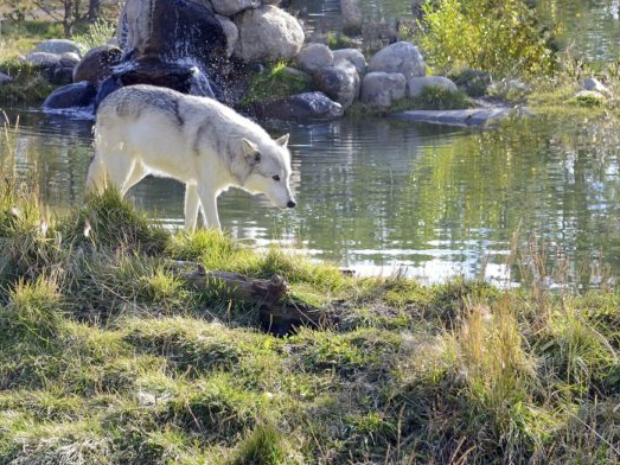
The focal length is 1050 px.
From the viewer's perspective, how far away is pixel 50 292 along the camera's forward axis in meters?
6.18

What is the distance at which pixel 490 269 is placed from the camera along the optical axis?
8710 mm

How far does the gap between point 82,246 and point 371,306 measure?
2.04 metres

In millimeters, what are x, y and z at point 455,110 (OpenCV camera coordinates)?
(2732, -2277, 19661)

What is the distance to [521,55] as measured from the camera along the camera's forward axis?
22.5 m

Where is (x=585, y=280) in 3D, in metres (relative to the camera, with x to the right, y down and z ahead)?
(2.11, 0.37, 8.05)

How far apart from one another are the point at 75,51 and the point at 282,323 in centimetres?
1991

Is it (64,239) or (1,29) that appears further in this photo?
(1,29)

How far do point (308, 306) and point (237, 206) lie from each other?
506 cm

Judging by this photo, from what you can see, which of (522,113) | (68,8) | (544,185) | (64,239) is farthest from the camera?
(68,8)

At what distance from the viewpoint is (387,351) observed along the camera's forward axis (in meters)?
5.73

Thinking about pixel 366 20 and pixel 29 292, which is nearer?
pixel 29 292

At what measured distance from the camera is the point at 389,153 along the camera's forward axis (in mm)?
15250

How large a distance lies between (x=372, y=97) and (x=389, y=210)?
10102 millimetres

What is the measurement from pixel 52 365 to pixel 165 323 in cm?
70

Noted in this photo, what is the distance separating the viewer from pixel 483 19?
22372 mm

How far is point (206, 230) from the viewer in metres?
7.81

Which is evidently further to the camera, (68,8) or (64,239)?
(68,8)

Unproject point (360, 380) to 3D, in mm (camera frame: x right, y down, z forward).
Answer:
(266, 772, 5483)

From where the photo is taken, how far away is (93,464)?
4751mm

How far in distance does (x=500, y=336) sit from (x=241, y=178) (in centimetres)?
392

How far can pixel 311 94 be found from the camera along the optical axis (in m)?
20.1

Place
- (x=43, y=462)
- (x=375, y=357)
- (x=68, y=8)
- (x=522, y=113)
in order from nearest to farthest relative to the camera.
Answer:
(x=43, y=462) < (x=375, y=357) < (x=522, y=113) < (x=68, y=8)
